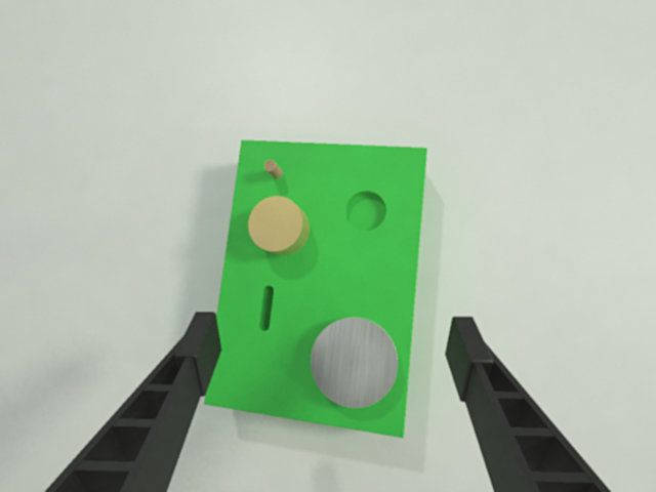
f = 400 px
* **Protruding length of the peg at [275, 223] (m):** 0.015 metres
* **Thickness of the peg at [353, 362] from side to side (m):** 0.036 metres
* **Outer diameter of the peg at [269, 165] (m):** 0.005 metres
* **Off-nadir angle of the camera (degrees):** 12 deg
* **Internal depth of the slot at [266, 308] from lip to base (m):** 0.008 metres
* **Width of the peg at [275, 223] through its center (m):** 0.024 metres
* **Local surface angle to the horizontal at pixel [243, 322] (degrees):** 0 deg
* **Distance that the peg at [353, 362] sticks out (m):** 0.009 metres
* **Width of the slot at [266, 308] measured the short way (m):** 0.005 metres
